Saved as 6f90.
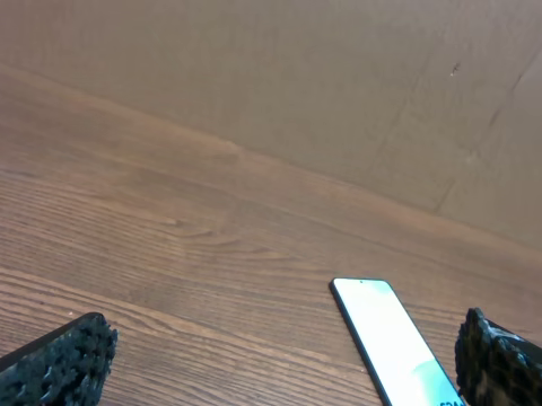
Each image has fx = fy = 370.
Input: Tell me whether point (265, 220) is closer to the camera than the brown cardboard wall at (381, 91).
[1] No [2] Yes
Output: [2]
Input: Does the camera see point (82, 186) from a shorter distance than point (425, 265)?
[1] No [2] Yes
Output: [2]
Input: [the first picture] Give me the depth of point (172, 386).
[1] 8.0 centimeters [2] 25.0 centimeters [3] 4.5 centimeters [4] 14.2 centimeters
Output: [2]
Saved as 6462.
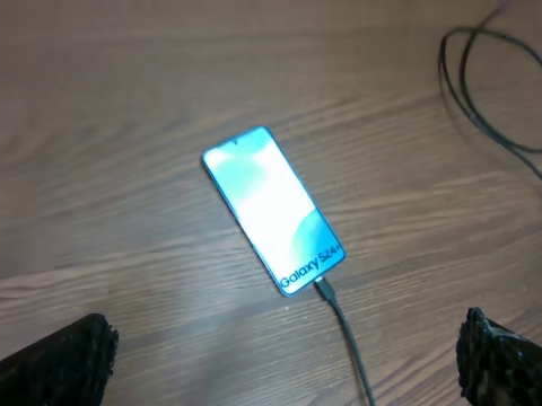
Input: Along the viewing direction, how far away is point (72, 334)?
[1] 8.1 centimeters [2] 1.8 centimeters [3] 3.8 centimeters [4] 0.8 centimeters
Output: [1]
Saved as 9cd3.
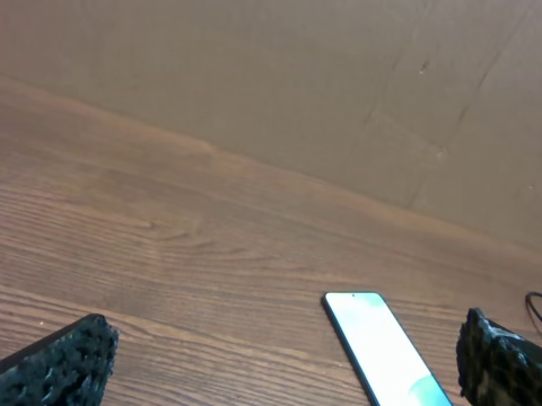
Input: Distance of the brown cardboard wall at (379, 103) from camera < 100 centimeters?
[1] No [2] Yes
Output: [2]
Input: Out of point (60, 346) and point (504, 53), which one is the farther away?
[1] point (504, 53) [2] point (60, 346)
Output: [1]
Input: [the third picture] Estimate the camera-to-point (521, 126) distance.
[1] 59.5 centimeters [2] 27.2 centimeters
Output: [1]
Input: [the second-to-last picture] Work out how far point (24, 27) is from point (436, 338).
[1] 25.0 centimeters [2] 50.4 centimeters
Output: [2]
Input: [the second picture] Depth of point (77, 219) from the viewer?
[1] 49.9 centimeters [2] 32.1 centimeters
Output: [2]
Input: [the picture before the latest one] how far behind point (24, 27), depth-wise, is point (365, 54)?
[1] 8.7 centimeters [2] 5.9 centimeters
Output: [1]
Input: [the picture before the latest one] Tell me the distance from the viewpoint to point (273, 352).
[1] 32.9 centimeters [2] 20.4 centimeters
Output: [1]
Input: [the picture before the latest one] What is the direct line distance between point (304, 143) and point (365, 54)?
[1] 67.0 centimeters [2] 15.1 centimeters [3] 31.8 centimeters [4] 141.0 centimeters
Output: [2]
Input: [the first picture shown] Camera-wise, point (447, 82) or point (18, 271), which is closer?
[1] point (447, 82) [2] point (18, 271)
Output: [2]
